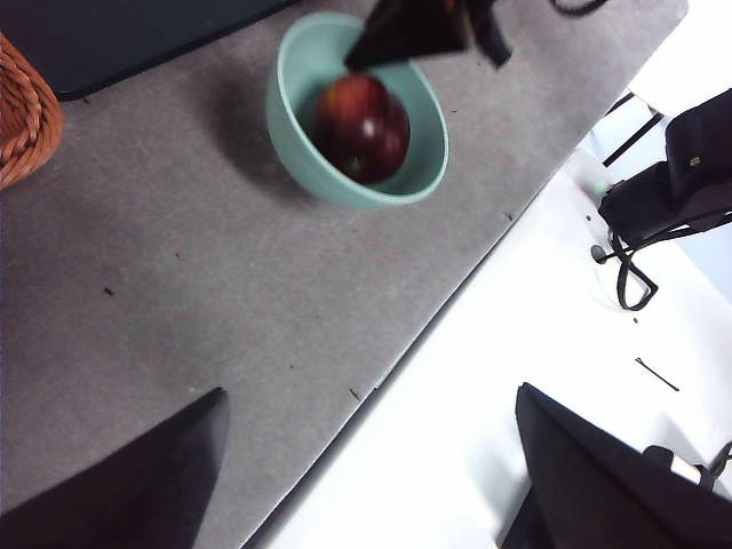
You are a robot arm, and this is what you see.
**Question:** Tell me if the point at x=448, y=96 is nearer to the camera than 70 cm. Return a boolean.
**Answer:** true

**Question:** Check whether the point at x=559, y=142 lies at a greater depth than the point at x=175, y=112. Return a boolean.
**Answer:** true

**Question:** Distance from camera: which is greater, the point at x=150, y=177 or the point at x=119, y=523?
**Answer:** The point at x=150, y=177, by depth.

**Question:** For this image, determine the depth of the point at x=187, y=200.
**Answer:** Maybe 32.7 cm.

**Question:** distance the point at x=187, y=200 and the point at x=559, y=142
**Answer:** Just about 37.2 cm.

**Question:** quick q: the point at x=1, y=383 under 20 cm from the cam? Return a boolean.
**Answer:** false

